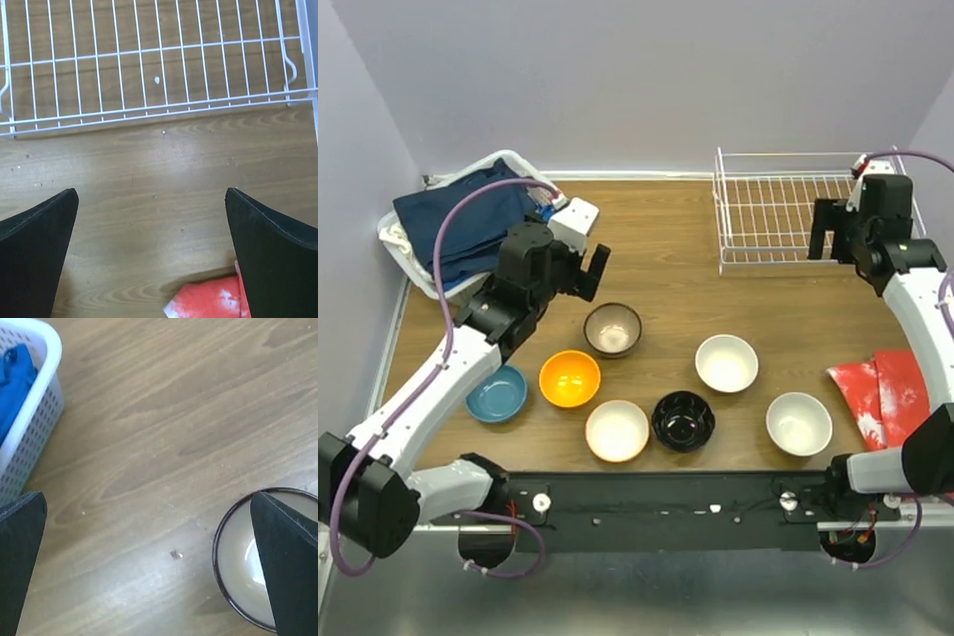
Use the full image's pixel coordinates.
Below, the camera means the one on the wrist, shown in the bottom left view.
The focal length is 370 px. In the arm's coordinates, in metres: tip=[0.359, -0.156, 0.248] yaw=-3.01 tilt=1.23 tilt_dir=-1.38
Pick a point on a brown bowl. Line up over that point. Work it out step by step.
Brown bowl: pixel (240, 553)
Spot straight below the gripper: (197, 552)
Offset right in the image ≈ 0.041 m
Offset up in the image ≈ -0.001 m
Image right, in the arm's axes = (cos(yaw), sin(yaw)) = (cos(-3.01), sin(-3.01)) = (-0.991, -0.131)
Image up, in the arm's axes = (-sin(yaw), cos(yaw)) = (0.131, -0.991)
Move = offset right · image right + offset up · image up = 0.041 · (-0.991, -0.131) + (-0.001) · (0.131, -0.991) = (-0.041, -0.004) m
Target = tip + move = (0.359, -0.156) + (-0.041, -0.004) = (0.318, -0.160) m
Distance to move = √((-0.041)² + (-0.004)²) = 0.041 m
Lined up already (within 0.02 m)? 0.041 ≥ 0.02, so no
